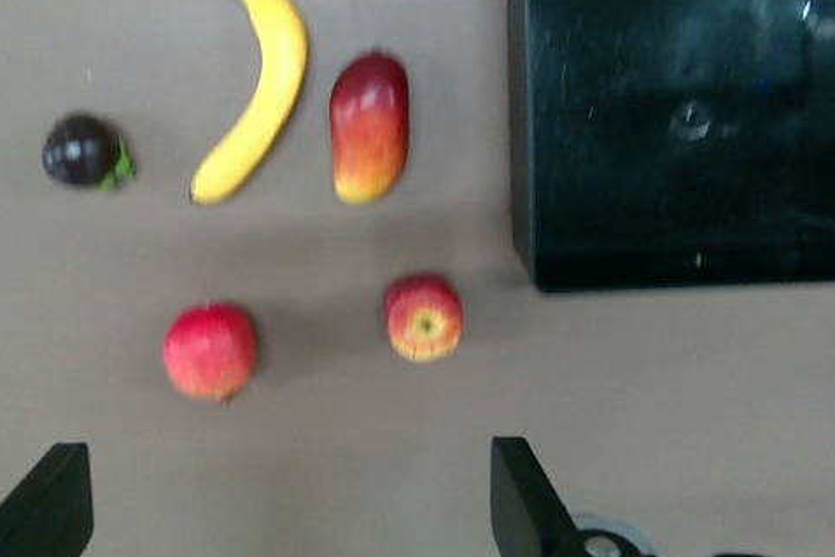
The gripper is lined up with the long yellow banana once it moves 0.075 m left and 0.059 m up.
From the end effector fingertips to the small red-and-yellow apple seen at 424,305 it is 0.385 m.
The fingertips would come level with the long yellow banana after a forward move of 0.392 m.
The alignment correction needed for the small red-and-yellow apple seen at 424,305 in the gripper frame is 0.078 m right and 0.056 m down.
